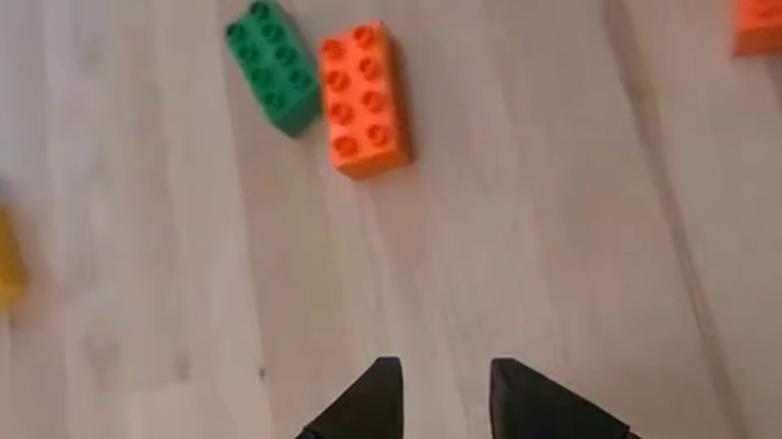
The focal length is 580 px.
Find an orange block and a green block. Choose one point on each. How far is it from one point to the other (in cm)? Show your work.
Orange block: pixel (363, 98), depth ≈ 25.1 cm
Green block: pixel (272, 63), depth ≈ 27.7 cm
Gap across the image ≈ 5.2 cm
Depth gap = 27.7 - 25.1 = 2.6 cm
Distance = √(gap across the image² + depth gap²) = √(5.2² + 2.6²) = 5.8 cm
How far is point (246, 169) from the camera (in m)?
0.299
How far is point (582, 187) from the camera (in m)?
0.230
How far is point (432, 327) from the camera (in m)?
0.248
